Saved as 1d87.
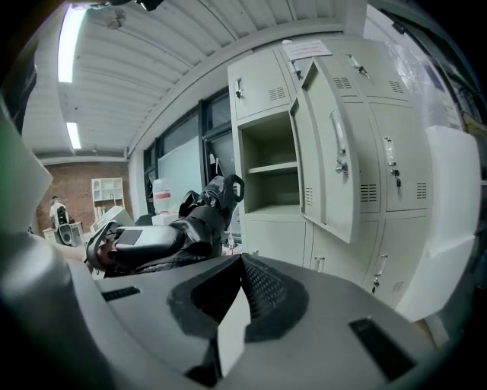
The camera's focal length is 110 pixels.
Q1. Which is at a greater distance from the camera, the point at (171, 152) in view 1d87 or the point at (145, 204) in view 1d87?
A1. point at (145, 204) in view 1d87

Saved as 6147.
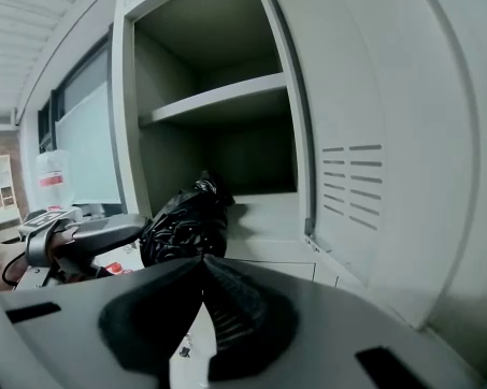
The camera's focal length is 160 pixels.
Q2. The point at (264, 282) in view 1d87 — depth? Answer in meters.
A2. 0.07

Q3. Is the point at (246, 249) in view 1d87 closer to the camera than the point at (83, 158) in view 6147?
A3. yes

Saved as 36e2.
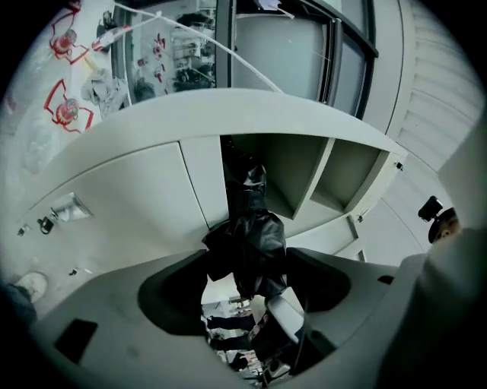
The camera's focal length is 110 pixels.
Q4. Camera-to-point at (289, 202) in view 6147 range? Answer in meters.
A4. 0.34

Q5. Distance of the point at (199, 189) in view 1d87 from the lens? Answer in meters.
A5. 1.70

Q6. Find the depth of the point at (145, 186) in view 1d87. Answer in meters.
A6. 2.84

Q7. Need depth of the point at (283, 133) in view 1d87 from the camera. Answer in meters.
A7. 0.62

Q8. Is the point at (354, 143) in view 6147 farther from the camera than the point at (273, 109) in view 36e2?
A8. yes

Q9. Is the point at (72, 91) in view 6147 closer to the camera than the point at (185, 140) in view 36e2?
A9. no

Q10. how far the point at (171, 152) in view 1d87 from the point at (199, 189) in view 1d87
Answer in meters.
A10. 1.24

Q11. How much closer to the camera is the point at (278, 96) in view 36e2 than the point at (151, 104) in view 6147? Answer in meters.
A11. 0.19

